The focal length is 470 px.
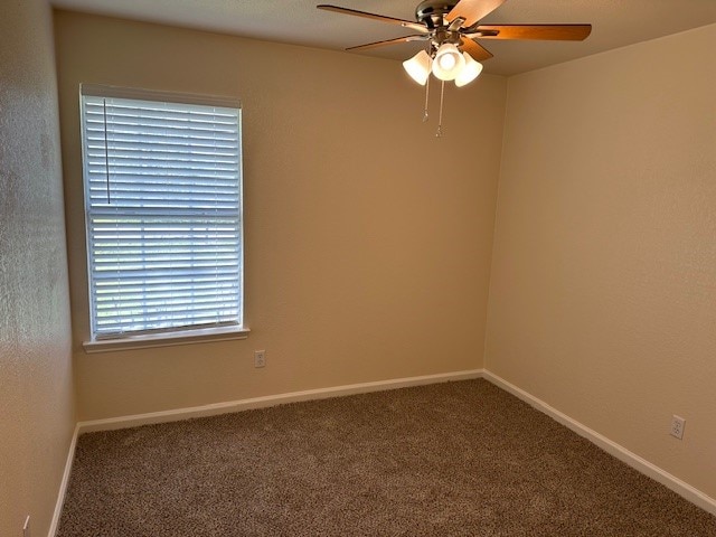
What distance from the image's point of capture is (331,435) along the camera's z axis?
293 cm

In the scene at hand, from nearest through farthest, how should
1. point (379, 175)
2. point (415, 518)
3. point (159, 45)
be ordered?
point (415, 518), point (159, 45), point (379, 175)

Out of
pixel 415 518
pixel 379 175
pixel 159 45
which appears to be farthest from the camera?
pixel 379 175

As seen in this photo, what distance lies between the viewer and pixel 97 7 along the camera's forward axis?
7.92ft

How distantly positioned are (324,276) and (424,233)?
2.73 ft

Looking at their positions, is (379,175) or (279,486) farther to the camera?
(379,175)

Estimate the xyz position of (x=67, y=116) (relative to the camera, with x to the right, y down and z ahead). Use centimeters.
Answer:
(-157, -82, 254)

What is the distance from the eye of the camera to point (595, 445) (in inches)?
115

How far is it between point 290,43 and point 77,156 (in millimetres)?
1406

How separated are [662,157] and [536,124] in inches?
38.7

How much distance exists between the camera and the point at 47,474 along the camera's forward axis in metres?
1.93

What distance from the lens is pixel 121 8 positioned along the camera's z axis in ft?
7.93

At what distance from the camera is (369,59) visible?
315cm

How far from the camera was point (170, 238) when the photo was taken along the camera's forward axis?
9.39 ft

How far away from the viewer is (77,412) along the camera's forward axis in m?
2.83

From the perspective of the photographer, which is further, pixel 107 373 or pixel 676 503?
pixel 107 373

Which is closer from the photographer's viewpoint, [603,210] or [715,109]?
[715,109]

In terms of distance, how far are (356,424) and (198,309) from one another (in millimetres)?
1269

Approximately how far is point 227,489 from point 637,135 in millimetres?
2921

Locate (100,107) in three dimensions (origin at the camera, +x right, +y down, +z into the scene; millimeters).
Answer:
(-1423, -886, 2596)

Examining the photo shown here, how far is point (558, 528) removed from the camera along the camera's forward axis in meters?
2.18

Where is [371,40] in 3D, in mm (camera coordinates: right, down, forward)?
(83, -1348, 2783)

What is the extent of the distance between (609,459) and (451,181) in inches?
82.2
